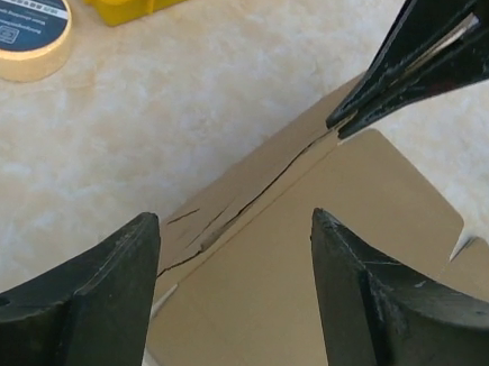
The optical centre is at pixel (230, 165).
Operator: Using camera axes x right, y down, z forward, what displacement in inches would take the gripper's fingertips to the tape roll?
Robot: (-8.4, -6.5, 11.1)
